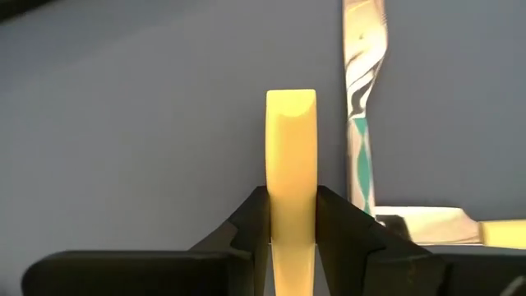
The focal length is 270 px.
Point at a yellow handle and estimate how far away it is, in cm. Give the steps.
Position in the image: (291, 131)
Edges: (269, 192), (316, 192)
Apparent span = 316 − 269 = 47 px
True span ≈ 1.8 cm
Depth = focal length × true span ÷ apparent span = 270 × 1.8 ÷ 47 = 10.3 cm
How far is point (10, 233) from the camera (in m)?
0.12
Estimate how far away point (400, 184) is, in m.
0.12
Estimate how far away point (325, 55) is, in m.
0.12
